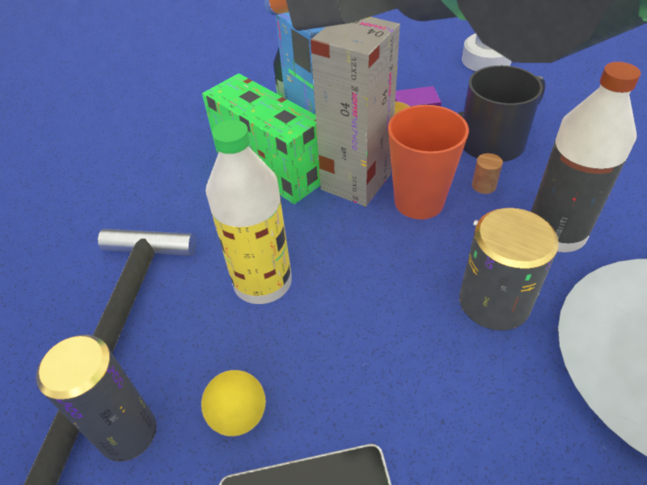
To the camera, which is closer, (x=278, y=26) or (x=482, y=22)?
(x=482, y=22)

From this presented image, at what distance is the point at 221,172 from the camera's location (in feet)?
1.54

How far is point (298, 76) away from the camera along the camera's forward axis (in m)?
0.64

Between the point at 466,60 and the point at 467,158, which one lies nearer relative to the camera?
the point at 467,158

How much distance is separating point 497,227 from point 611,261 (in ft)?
0.65

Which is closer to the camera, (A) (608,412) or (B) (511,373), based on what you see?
(A) (608,412)

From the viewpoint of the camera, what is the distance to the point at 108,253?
645 mm

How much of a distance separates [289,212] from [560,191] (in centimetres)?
31.3

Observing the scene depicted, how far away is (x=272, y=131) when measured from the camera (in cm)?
62.8

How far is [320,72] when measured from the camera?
0.57 meters

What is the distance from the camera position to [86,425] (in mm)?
415

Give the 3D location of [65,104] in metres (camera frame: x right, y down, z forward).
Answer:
(-0.416, -0.222, 0.862)

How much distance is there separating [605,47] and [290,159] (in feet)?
2.04

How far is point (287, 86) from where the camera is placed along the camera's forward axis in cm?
67.3

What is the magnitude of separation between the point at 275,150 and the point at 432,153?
18.8 cm

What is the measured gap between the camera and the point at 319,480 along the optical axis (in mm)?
452

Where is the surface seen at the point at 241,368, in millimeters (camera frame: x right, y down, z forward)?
(-82, 126, 535)
